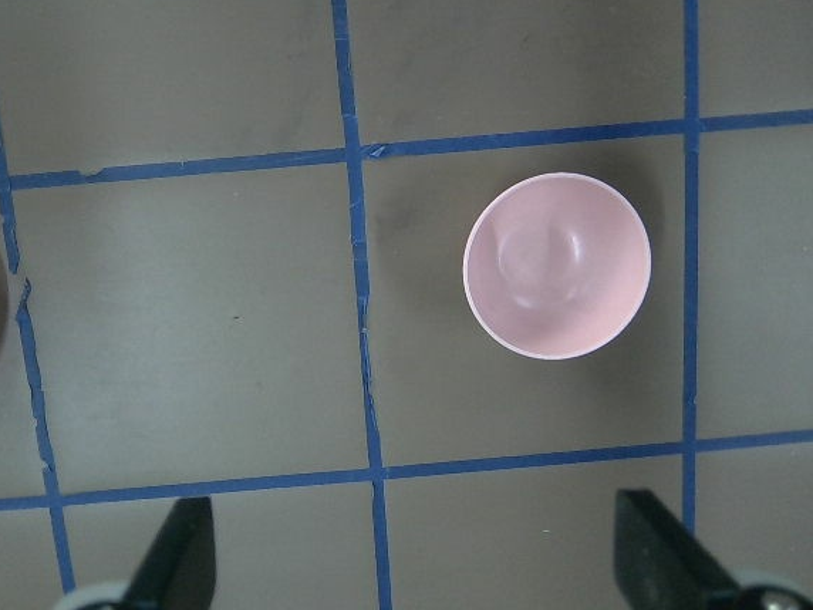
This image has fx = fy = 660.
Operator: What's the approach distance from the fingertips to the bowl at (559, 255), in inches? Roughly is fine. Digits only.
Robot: 12
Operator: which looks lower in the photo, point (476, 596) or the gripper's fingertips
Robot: point (476, 596)
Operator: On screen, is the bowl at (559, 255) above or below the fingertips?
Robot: above
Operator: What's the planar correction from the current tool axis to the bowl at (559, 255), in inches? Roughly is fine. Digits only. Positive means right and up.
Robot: (5, 1)
